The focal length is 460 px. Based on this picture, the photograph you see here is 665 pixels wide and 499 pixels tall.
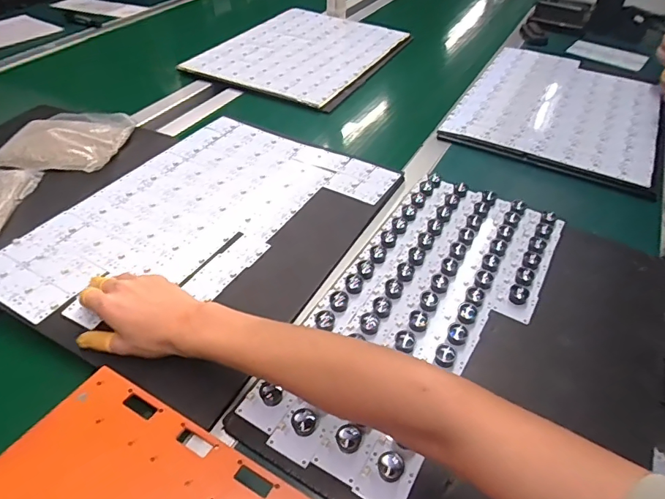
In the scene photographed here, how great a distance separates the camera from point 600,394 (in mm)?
490

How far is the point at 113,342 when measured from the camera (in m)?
0.467

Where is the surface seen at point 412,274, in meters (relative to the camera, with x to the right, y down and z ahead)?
(0.100, 0.031, 0.576)

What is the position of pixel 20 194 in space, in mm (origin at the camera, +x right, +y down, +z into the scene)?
(-449, -80, 673)

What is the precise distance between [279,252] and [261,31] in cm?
80.3

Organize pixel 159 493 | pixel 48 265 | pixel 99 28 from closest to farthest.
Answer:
pixel 159 493, pixel 48 265, pixel 99 28

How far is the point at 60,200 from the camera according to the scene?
66.4cm

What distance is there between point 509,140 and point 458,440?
623mm

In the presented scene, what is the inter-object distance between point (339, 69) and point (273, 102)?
189 mm

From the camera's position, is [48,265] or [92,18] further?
[92,18]

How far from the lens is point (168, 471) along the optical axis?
363mm

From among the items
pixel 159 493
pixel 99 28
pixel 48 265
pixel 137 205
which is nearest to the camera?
pixel 159 493

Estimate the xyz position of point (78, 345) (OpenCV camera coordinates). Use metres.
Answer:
(-0.264, 0.100, 0.486)

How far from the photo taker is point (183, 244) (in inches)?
24.05

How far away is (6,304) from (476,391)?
1.672 feet

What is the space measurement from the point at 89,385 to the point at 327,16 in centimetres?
116.9

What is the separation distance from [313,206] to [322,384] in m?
0.342

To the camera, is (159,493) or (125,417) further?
(125,417)

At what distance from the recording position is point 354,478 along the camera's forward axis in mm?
409

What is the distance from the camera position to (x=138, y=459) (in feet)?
1.206

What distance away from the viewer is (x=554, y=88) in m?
0.911

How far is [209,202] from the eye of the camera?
2.209 feet

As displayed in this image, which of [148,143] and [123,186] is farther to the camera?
[148,143]
